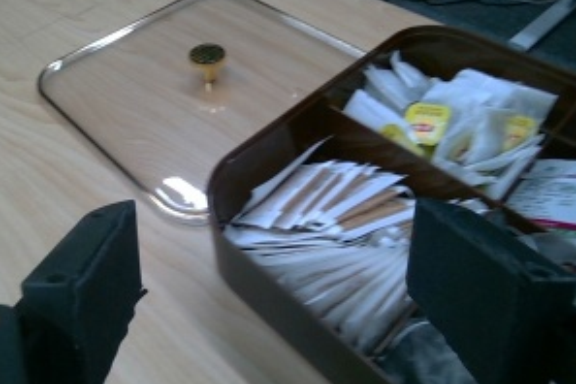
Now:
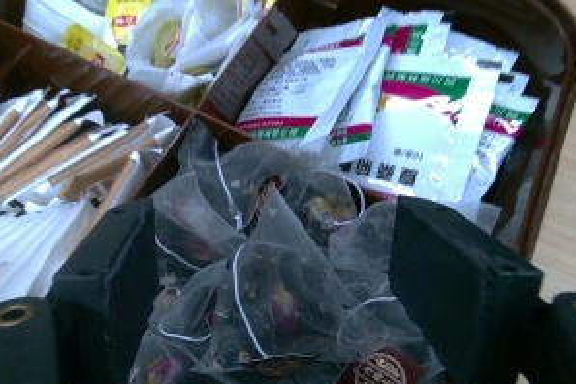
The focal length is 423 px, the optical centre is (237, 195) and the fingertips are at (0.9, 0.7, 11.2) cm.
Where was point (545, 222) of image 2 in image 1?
out of view
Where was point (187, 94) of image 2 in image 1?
[477, 188]
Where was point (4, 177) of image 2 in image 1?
[346, 217]
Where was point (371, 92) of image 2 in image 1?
out of view
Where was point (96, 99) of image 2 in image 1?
[406, 178]
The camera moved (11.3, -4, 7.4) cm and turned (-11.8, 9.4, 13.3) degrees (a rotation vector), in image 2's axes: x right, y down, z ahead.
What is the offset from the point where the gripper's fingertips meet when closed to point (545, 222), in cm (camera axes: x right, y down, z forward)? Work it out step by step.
In image 1: out of view, so can't triangulate
Depth ≈ 20.3 cm
Right of the camera = (x − centre x) × depth ÷ focal length = (545 − 237) × 20.3 ÷ 423 = 14.8 cm
Down from the camera = (y − centre y) × depth ÷ focal length = (222 − 195) × 20.3 ÷ 423 = 1.3 cm
Offset = (right, down, depth) − fingertips = (14.8, 1.3, 20.3) − (0.9, 0.7, 11.2) = (13.9, 0.6, 9.1) cm
Would closing now pinch that exact spot? no
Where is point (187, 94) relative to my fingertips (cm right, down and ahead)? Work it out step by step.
In image 1: (477, 188)
Lens distortion: small
Without the rotation = (477, 188) rotated by (11.8, -9.4, -13.3) degrees = (382, 58)
Disparity in x = 382 − 187 = 195 px
Pixels from centre = 382 − 237 = 145 px
Depth = (focal length × move right − pixels from centre × move ahead) ÷ disparity = (423 × 11.3 − 145 × 7.4) ÷ 195 = (4779.9 − 1073) ÷ 195 = 3706.9 ÷ 195 = 19.0 cm
Right of the camera = (x − centre x) × depth ÷ focal length = (187 − 237) × 19.0 ÷ 423 = -2.2 cm
Down from the camera = (y − centre y) × depth ÷ focal length = (94 − 195) × 19.0 ÷ 423 = -4.5 cm
Offset = (right, down, depth) − fingertips = (-2.2, -4.5, 19.0) − (0.9, 0.7, 11.2) = (-3.1, -5.2, 7.8) cm
Would closing now pinch that exact spot? no
